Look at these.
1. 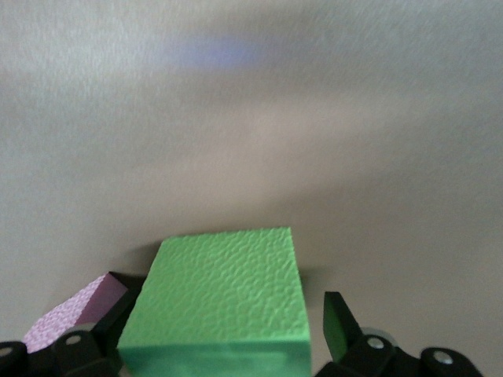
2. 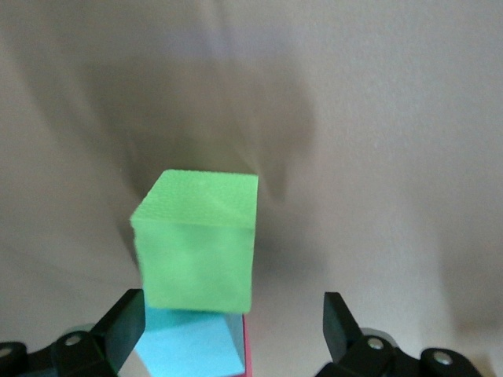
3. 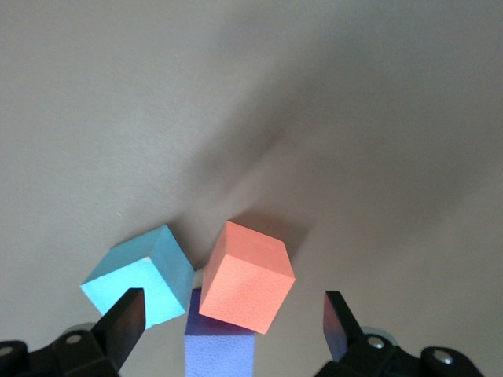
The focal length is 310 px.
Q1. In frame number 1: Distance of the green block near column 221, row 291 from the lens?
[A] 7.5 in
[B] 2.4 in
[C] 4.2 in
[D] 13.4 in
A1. [C]

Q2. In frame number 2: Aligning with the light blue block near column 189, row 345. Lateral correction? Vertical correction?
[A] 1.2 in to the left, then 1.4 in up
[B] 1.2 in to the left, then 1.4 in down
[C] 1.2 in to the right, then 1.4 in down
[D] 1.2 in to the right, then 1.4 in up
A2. [B]

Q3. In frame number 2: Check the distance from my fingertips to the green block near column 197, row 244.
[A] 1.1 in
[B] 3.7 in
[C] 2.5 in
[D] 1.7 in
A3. [D]

